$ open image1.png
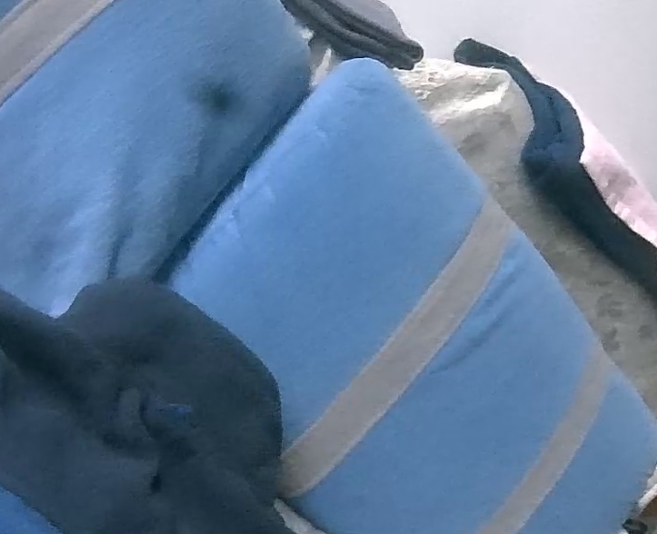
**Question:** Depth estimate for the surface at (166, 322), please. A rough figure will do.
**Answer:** 409 millimeters

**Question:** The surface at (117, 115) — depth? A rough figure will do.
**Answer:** 440 millimeters

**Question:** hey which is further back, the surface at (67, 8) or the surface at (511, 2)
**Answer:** the surface at (511, 2)

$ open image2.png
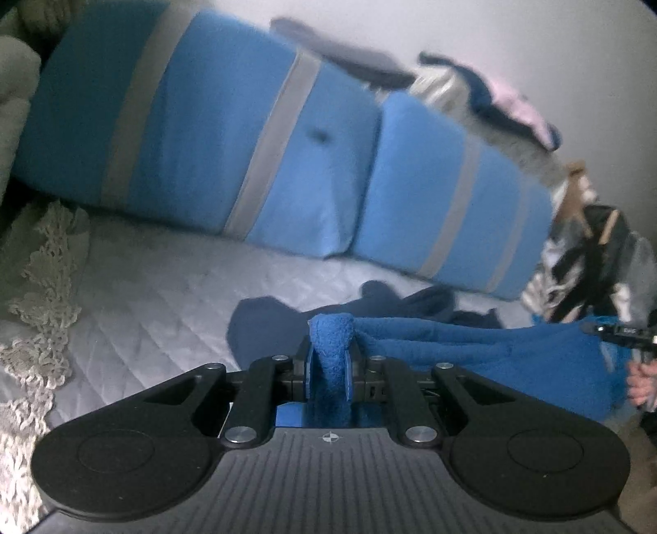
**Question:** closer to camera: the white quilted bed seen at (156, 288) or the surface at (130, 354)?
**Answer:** the surface at (130, 354)

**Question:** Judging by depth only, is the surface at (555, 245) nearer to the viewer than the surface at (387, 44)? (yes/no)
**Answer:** no

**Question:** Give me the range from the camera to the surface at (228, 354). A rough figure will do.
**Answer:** 301 millimeters

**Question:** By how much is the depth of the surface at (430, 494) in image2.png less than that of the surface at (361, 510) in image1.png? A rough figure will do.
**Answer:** 518 millimeters

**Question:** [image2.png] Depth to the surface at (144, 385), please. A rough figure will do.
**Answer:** 226 millimeters

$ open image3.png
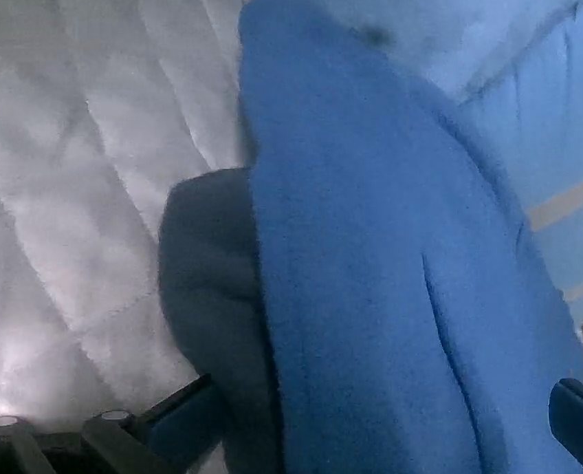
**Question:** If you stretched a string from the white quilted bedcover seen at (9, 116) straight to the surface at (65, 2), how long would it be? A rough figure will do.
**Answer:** 55 millimeters

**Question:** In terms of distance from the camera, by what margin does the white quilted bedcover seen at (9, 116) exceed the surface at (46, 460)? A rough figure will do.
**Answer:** 49 millimeters

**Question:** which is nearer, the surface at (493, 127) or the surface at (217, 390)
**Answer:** the surface at (217, 390)

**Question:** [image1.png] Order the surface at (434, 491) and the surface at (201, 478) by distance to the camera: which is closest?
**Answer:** the surface at (201, 478)

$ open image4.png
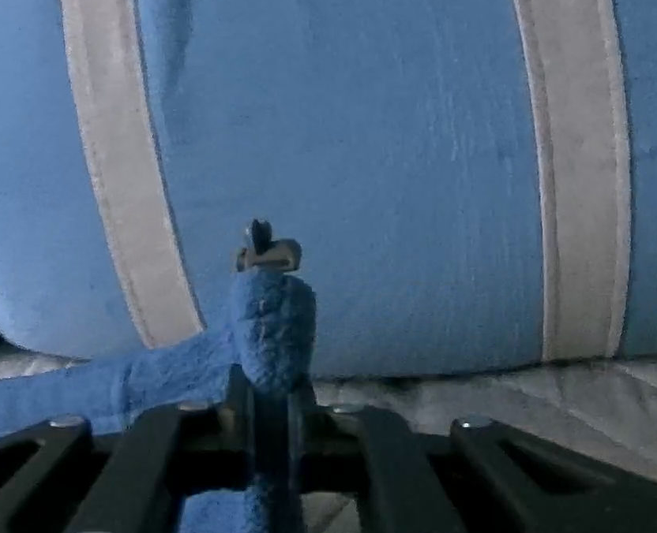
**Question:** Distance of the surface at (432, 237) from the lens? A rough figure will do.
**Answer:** 262 millimeters

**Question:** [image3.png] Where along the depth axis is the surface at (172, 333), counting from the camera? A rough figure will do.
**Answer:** 149 millimeters

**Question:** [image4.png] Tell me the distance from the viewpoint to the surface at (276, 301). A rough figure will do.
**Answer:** 118 millimeters

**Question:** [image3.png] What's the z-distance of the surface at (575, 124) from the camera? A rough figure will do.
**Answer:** 436 millimeters

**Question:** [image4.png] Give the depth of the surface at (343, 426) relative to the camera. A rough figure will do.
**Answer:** 93 millimeters

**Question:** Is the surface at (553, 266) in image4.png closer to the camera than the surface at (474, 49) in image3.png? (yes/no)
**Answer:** yes

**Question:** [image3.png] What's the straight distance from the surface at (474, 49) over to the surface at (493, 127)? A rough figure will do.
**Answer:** 107 millimeters

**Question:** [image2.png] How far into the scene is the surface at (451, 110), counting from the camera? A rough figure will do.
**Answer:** 584 millimeters

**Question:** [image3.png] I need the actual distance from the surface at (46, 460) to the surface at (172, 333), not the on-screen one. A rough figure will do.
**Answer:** 71 millimeters

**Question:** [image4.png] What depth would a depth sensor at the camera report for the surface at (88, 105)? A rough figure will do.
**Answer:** 274 millimeters

